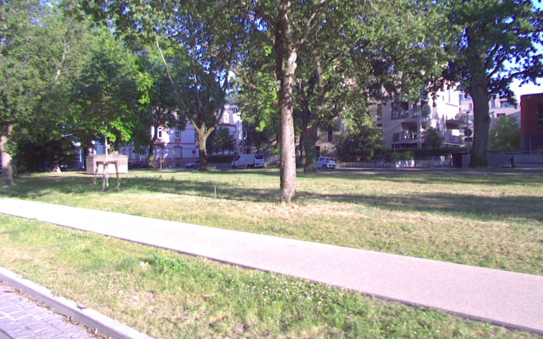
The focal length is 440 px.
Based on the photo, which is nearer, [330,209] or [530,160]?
[330,209]

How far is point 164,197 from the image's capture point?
14.3 meters

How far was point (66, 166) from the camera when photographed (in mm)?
52350

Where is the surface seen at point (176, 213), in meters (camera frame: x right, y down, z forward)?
(-2.22, 1.01, 10.70)

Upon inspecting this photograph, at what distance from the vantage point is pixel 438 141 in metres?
54.5

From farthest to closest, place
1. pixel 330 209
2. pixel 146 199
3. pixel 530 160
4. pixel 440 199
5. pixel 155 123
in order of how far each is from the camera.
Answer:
pixel 155 123
pixel 530 160
pixel 146 199
pixel 440 199
pixel 330 209

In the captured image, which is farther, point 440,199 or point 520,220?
point 440,199

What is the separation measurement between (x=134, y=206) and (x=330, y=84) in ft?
20.4

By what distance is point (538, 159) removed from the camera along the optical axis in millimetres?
48754

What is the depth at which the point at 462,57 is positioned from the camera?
8.28 metres

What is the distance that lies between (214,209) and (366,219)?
4.16m

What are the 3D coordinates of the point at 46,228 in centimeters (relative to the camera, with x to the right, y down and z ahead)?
(-469, 119, 960)

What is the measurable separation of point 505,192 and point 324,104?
19.6 ft

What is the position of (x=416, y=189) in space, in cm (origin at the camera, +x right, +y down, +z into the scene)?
(499, 68, 1495)

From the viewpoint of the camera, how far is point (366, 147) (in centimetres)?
5301

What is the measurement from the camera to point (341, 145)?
54620 millimetres

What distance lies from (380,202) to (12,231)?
7934mm

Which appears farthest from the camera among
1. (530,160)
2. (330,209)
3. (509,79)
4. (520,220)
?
(530,160)

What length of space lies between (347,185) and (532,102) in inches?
1750

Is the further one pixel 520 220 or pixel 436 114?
pixel 436 114

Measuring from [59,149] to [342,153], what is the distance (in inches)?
1310

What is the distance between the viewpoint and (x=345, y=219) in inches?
325

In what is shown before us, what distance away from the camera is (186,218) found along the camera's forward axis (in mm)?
9981
